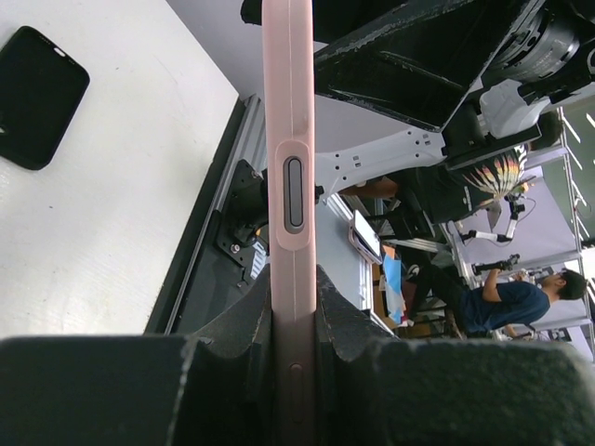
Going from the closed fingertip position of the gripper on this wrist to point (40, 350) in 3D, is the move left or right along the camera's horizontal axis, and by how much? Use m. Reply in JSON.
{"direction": "left", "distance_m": 0.023}

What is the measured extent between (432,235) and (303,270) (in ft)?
6.679

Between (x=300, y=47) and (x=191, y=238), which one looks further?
(x=191, y=238)

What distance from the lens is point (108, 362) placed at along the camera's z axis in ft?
0.108

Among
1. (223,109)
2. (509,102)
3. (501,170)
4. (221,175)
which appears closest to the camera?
(509,102)

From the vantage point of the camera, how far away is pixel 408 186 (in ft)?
6.820

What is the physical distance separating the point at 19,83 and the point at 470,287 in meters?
3.258

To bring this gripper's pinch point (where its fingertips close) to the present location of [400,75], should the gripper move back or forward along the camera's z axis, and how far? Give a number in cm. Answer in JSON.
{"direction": "forward", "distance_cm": 2.4}

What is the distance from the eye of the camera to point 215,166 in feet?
1.950

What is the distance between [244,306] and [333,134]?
80.0 cm

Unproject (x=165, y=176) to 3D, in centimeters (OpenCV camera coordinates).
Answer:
(-18.1, -7.1, 49.3)

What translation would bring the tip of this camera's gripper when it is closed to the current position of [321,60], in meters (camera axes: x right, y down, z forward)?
(0.011, -0.090, 0.008)

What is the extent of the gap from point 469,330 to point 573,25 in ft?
10.524

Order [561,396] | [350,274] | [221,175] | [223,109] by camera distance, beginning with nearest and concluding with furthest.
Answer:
[561,396]
[221,175]
[223,109]
[350,274]

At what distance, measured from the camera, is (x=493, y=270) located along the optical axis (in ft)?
9.689

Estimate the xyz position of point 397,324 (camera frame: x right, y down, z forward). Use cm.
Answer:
(75.6, 74.2, 282.0)

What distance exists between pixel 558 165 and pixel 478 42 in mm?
4322

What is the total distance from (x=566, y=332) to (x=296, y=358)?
503.5cm

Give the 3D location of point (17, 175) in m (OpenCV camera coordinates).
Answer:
(-0.259, -0.049, 0.330)

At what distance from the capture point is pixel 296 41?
0.293ft

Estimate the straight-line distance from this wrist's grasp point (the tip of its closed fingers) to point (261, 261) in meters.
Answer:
0.475

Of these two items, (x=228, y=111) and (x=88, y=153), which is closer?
(x=88, y=153)

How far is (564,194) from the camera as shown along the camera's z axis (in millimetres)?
3651

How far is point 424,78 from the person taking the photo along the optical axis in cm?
17.9

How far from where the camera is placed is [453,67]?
17.8cm

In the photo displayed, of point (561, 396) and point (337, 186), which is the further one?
point (337, 186)

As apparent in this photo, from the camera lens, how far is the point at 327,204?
3.096 feet
